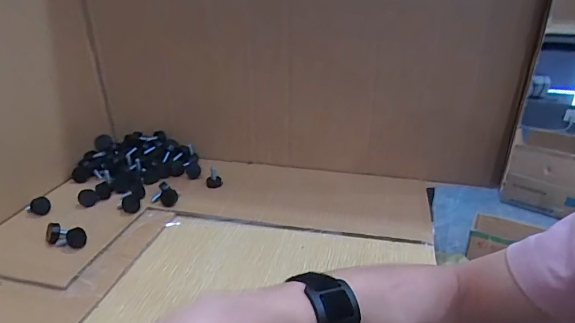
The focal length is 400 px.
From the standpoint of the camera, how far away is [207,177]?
680 millimetres

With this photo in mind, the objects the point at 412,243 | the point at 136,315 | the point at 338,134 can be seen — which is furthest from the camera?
the point at 338,134

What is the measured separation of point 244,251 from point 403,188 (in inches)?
11.32

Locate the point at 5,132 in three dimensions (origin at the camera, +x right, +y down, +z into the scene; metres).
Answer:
(-0.419, -0.043, 0.592)

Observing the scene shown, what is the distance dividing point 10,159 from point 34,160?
3.3 cm

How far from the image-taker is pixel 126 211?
59.2 cm

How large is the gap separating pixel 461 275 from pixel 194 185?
1.469 feet

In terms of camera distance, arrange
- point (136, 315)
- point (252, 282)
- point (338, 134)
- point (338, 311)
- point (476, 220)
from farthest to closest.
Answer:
point (476, 220) → point (338, 134) → point (252, 282) → point (136, 315) → point (338, 311)

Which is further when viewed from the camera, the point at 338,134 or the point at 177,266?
the point at 338,134

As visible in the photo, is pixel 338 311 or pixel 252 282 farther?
pixel 252 282

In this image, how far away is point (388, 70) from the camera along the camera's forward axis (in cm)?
77.5

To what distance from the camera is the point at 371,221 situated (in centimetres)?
56.2

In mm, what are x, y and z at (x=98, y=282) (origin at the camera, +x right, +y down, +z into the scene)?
(-224, 143, 470)

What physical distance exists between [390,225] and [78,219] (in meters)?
0.45

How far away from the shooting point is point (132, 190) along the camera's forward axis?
2.080 ft

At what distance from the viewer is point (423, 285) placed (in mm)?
330

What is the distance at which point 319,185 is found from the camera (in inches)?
25.72

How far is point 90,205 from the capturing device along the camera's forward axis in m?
0.61

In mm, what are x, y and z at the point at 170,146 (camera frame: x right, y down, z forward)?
(-205, -26, 698)

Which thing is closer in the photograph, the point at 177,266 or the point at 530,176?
the point at 177,266

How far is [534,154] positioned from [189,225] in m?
1.69

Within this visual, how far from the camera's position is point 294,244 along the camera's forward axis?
54.2cm

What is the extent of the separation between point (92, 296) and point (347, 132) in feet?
1.61
